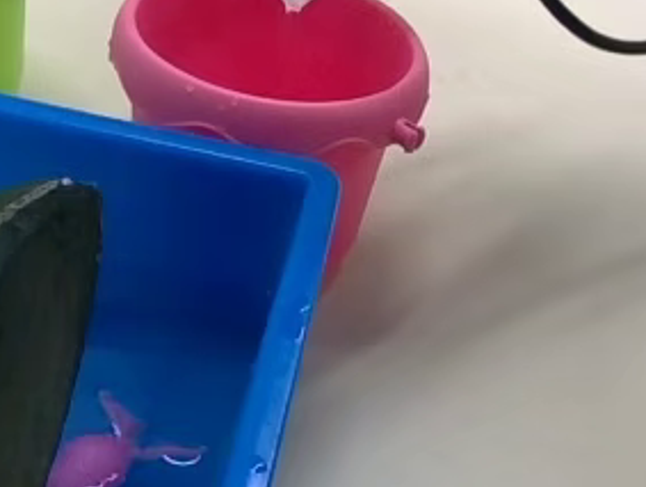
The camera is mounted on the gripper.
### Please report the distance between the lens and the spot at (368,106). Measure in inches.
Roughly 11.2 in.

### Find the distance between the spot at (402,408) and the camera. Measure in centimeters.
The depth is 31.0 cm.

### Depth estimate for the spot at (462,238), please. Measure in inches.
Close to 15.2 in.

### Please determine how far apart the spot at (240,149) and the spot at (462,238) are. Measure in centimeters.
It comes to 14.4 cm.

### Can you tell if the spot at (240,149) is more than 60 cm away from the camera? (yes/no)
no

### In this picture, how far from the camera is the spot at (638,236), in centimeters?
About 41.0 cm from the camera.

